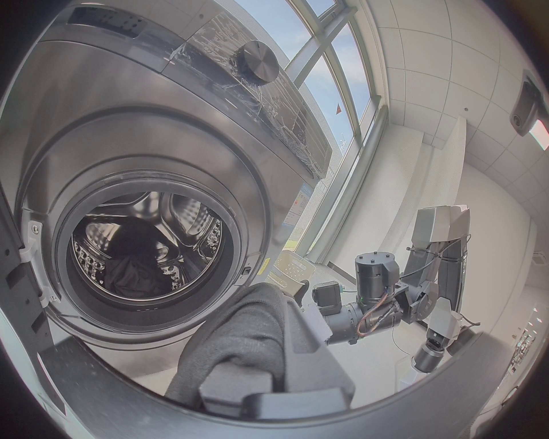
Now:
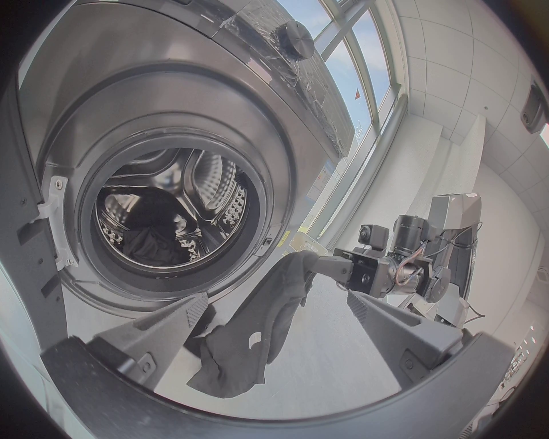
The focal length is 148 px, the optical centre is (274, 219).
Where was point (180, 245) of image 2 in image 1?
[162, 273]
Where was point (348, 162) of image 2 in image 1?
[334, 173]
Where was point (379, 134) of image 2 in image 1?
[361, 146]
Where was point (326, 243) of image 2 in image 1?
[316, 257]
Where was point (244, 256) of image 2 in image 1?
[223, 287]
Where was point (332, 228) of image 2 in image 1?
[321, 242]
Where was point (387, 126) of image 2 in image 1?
[369, 138]
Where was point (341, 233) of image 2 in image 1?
[330, 246]
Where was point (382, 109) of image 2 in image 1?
[363, 121]
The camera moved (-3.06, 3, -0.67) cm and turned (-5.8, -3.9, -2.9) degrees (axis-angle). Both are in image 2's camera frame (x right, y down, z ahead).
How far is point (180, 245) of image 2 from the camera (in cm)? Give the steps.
Same point in image 1: (162, 273)
Lens distortion: too large to triangulate
Depth by eye ≈ 45.3 cm
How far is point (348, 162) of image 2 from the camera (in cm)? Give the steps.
Same point in image 1: (334, 173)
Lens distortion: too large to triangulate
Depth by eye ≈ 169.7 cm
